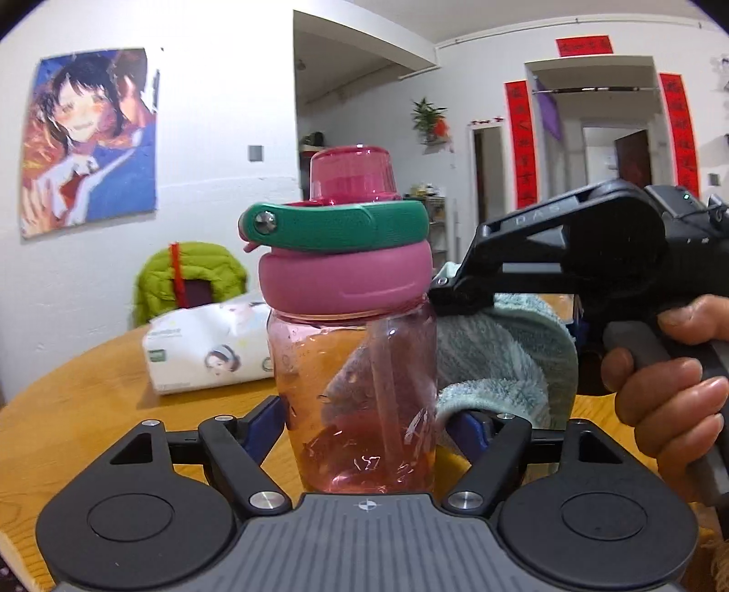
Estimate, in the real 3D scene, the distance from the surface at (x=510, y=191) to the surface at (x=182, y=287). In metres, please.
Estimated: 2.39 m.
What is the depth value of the surface at (x=499, y=56) (metres)?
Around 2.02 m.
Answer this for the image: the surface at (x=182, y=287) closer to the camera than the surface at (x=548, y=79)?
yep
What distance separates the surface at (x=88, y=336) from the camera (metres)?
1.10 m from the camera.
Depth estimate for the surface at (x=369, y=294), please. In metres, please.
Looks like 0.10 m.
